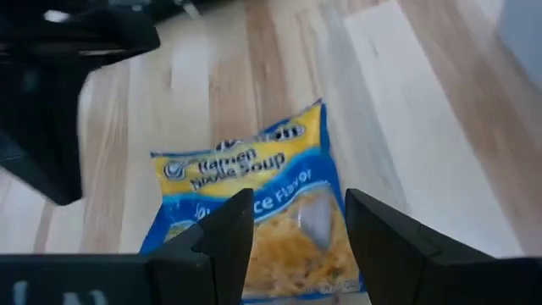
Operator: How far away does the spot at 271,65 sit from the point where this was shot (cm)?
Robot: That's 24.1 cm.
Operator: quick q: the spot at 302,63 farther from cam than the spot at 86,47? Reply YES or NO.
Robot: YES.
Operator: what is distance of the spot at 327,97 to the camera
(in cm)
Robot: 20.8 cm from the camera.
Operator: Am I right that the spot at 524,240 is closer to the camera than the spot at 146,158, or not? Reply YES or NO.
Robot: YES.
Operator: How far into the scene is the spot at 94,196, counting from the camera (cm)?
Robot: Roughly 25.8 cm from the viewpoint.
